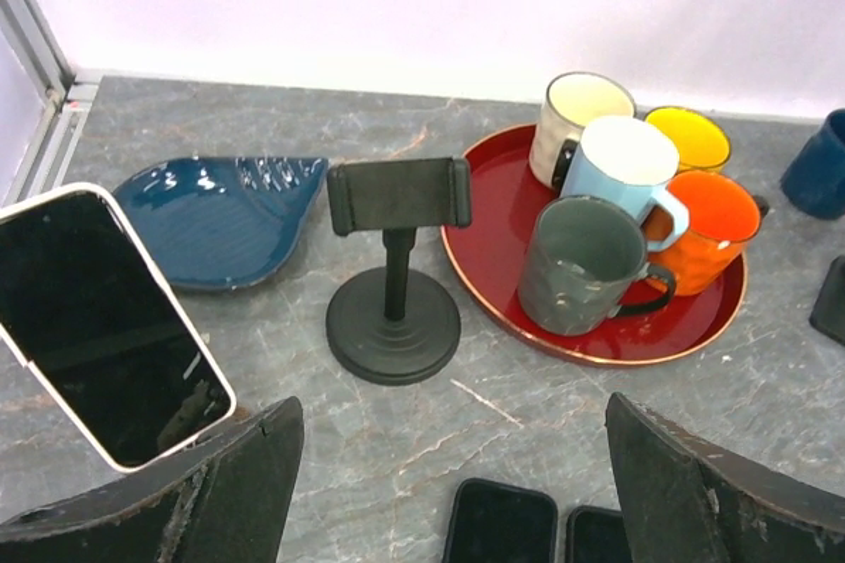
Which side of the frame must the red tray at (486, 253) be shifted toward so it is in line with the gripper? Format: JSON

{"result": "left"}

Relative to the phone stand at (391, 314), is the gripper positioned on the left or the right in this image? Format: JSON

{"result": "right"}

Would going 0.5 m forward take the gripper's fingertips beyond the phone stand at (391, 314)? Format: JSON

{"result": true}

